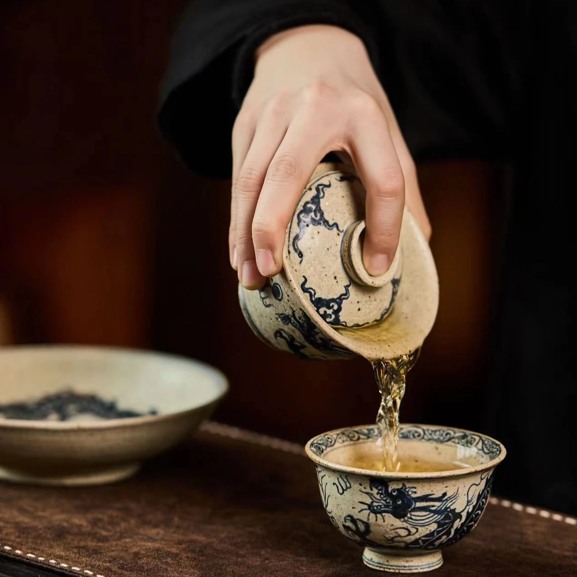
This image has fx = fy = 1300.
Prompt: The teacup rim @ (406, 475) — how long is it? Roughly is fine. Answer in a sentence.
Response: The estimate for the length of the teacup rim @ (406, 475) is 0.08 m.

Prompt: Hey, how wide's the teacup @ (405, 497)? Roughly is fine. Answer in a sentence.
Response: The physical width of the teacup @ (405, 497) comes out to 0.07 m.

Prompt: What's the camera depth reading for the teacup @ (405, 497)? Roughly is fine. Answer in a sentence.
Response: In this image, the depth of the teacup @ (405, 497) is roughly 0.55 m.

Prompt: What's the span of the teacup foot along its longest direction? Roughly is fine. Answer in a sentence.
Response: Judging from the image, the teacup foot is about 0.04 m long.

